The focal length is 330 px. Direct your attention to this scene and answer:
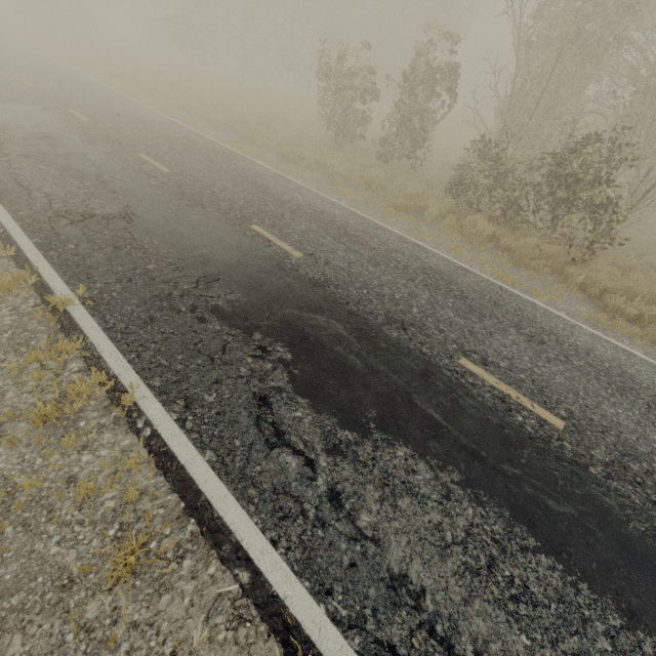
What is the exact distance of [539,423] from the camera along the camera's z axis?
13.9ft

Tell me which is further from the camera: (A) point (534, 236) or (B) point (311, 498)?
(A) point (534, 236)

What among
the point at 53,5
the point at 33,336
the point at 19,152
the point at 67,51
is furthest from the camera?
the point at 53,5

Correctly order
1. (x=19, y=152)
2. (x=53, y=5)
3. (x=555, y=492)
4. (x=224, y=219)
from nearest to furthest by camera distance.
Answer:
(x=555, y=492)
(x=224, y=219)
(x=19, y=152)
(x=53, y=5)

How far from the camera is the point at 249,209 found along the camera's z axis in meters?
7.72

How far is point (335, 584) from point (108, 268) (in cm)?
521

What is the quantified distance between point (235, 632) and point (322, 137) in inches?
737

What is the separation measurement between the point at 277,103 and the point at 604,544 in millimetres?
27712

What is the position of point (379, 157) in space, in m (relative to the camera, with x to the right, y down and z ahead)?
(2.29, -7.54, 14.50)

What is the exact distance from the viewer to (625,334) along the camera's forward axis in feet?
23.7

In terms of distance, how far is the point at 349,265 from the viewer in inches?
257

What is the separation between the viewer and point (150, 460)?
3.17 meters

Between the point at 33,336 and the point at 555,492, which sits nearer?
the point at 555,492

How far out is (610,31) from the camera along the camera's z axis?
11688 millimetres

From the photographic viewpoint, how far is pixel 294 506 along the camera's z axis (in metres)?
2.98

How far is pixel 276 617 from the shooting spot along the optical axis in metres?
2.44

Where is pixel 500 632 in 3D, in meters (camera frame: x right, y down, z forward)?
(1.34, 2.36, 2.54)

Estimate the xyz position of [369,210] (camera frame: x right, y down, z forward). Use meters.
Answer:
(1.30, -3.66, 10.23)

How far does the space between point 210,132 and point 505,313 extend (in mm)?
13869

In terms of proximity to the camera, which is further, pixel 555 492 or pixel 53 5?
pixel 53 5

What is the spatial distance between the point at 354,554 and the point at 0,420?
11.8ft

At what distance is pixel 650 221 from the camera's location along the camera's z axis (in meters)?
16.2
